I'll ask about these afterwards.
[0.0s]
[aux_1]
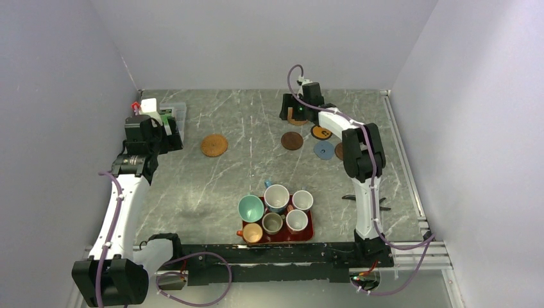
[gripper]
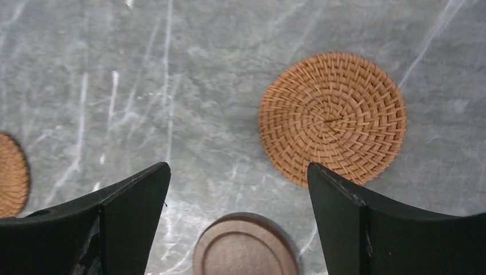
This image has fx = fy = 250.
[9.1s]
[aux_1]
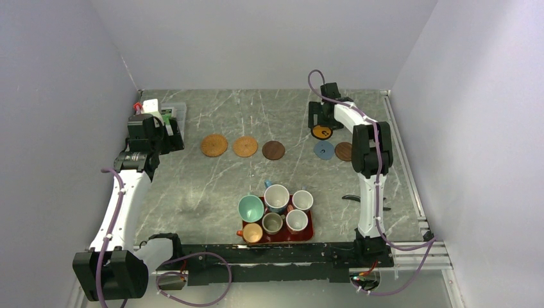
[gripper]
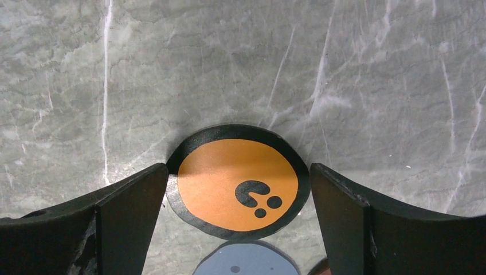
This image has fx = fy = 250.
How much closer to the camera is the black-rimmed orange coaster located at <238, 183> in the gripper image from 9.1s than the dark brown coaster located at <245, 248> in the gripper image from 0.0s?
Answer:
0.044 m
